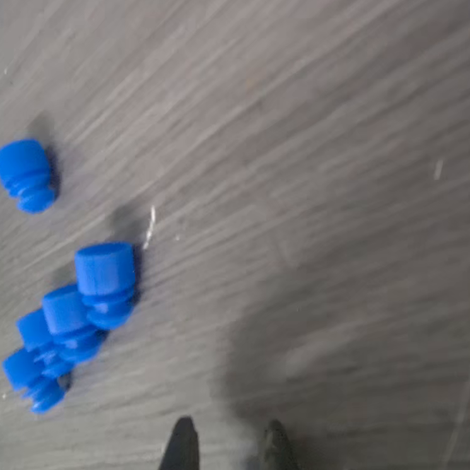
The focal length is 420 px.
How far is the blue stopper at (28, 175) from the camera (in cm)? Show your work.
Physical size ≈ 1.5 cm
Edge pixels: (3, 185), (49, 168)
Apparent size = sqrt((49 - 3)^2 + (185 - 168)^2) = 49 px
Depth = focal length * physical size / apparent size = 420 * 1.5 / 49 = 12.9 cm
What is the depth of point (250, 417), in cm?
10.1
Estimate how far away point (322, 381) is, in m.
0.090
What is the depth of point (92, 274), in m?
0.112
